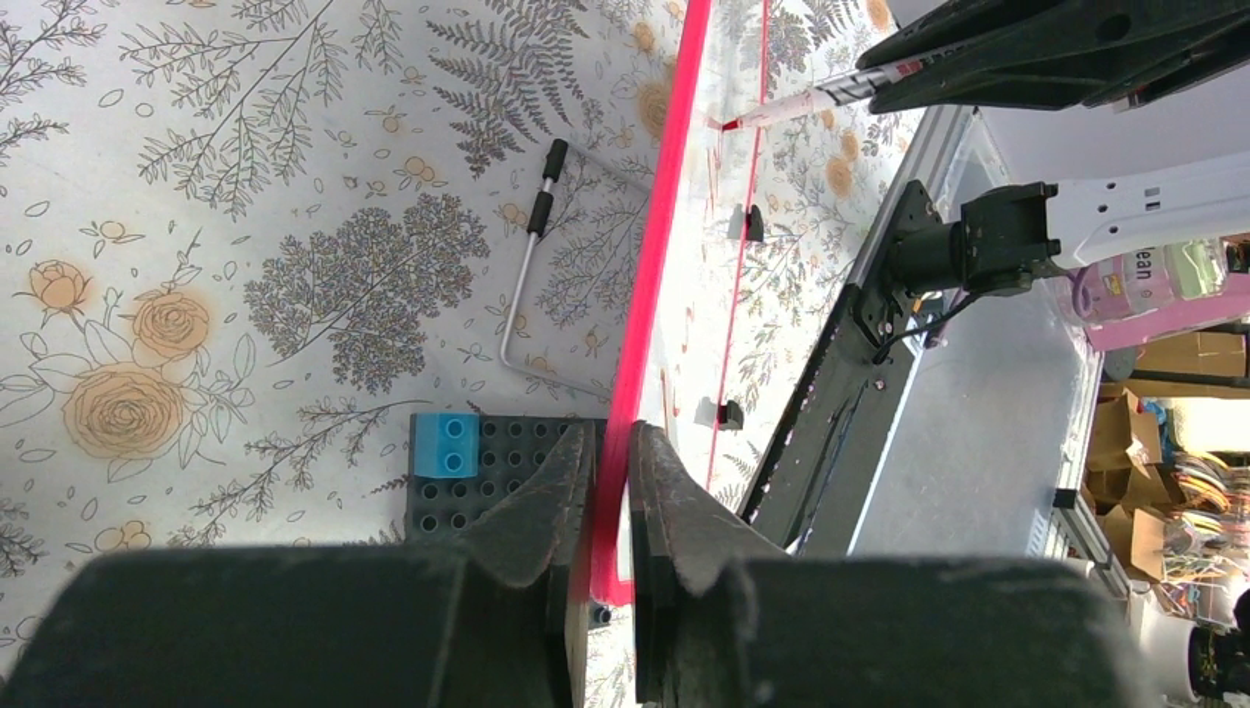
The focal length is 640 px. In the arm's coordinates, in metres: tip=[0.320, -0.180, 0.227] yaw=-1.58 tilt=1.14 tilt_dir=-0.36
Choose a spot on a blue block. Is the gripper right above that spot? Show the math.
Blue block: at (444, 431)
Where the gripper would land: (368, 446)
Gap right in the image ≈ 0.029 m
Gap up in the image ≈ 0.007 m
Image right, in the arm's axes = (cos(yaw), sin(yaw)) = (cos(-1.58), sin(-1.58)) = (-0.009, -1.000)
Image up, in the arm's axes = (-sin(yaw), cos(yaw)) = (1.000, -0.009)
Move = gap right · image right + gap up · image up = 0.029 · (-0.009, -1.000) + 0.007 · (1.000, -0.009) = (0.007, -0.029) m
Target = tip + move = (0.320, -0.180) + (0.007, -0.029) = (0.327, -0.209) m
Distance to move = √(0.007² + (-0.029)²) = 0.030 m
Lined up (within 0.02 m)? 0.030 ≥ 0.02, so no
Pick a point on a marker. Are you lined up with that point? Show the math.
Marker: at (852, 87)
Where the gripper would land: (368, 446)
Gap right in the image ≈ 0.120 m
Gap up in the image ≈ 0.139 m
Image right, in the arm's axes = (cos(yaw), sin(yaw)) = (cos(-1.58), sin(-1.58)) = (-0.009, -1.000)
Image up, in the arm's axes = (-sin(yaw), cos(yaw)) = (1.000, -0.009)
Move = gap right · image right + gap up · image up = 0.120 · (-0.009, -1.000) + 0.139 · (1.000, -0.009) = (0.138, -0.121) m
Target = tip + move = (0.320, -0.180) + (0.138, -0.121) = (0.458, -0.301) m
Distance to move = √(0.138² + (-0.121)²) = 0.184 m
Lined up (within 0.02 m)? 0.184 ≥ 0.02, so no
